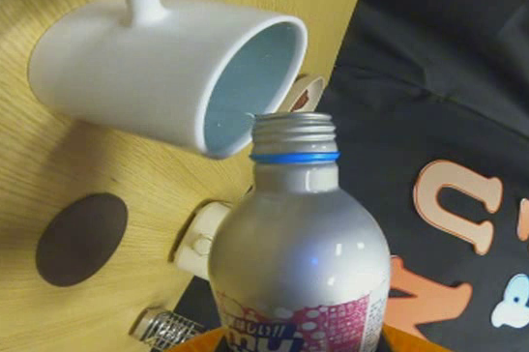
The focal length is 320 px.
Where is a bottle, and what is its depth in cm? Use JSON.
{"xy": [298, 251], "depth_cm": 9.2}
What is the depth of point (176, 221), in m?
0.381
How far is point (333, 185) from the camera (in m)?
0.105
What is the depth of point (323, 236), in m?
0.094
